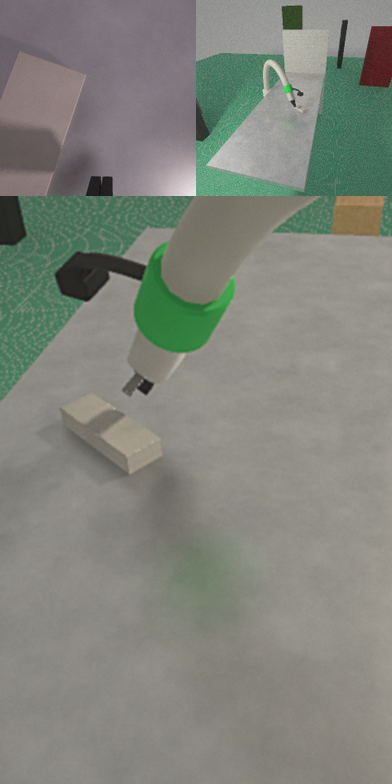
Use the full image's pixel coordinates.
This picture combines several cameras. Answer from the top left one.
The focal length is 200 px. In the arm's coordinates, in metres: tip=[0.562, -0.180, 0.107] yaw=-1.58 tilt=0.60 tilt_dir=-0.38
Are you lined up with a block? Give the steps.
Block: pixel (25, 137)
Spot straight below the gripper: (93, 167)
Gap right in the image ≈ -0.043 m
Gap up in the image ≈ 0.026 m
Image right, in the arm's axes = (cos(yaw), sin(yaw)) = (cos(-1.58), sin(-1.58)) = (-0.009, -1.000)
Image up, in the arm's axes = (-sin(yaw), cos(yaw)) = (1.000, -0.009)
Move = gap right · image right + gap up · image up = -0.043 · (-0.009, -1.000) + 0.026 · (1.000, -0.009) = (0.026, 0.043) m
Goal = tip + move = (0.562, -0.180) + (0.026, 0.043) = (0.588, -0.137) m
Length of the move = √(0.026² + 0.043²) = 0.050 m
Lined up (within 0.02 m)? 0.050 ≥ 0.02, so no
